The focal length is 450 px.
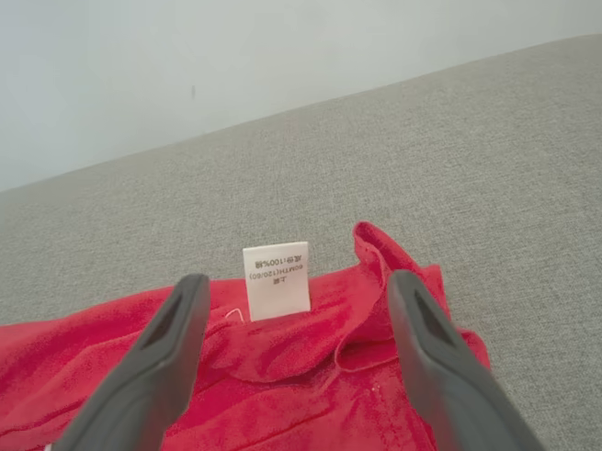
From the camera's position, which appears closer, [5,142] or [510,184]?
[510,184]

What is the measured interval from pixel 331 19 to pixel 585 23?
0.31 metres

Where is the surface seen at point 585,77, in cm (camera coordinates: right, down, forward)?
(22.4, -11.6, 35.8)

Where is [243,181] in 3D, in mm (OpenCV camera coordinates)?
(-43, -32, 343)

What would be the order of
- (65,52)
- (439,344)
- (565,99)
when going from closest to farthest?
(439,344) < (565,99) < (65,52)

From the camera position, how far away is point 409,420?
0.533ft

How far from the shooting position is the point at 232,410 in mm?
186

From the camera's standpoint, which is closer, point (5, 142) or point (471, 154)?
point (471, 154)

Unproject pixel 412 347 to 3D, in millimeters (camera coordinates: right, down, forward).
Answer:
(22, 24, 87)

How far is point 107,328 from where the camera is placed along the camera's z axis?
223 millimetres

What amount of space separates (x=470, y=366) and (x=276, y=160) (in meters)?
0.30

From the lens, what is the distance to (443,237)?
0.794ft

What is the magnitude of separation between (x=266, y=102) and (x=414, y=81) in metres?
0.23

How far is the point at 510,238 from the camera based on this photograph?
229 mm

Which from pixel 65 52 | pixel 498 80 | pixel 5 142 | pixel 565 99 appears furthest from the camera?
pixel 5 142

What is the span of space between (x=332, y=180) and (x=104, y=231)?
17.1cm

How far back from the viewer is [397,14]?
0.55 metres

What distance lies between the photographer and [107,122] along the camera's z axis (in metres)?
0.62

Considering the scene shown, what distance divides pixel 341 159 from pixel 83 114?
42.8cm

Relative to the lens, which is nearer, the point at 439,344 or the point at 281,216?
the point at 439,344

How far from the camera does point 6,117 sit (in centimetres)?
61.0

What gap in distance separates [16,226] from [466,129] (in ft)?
1.22

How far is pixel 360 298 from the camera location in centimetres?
19.3
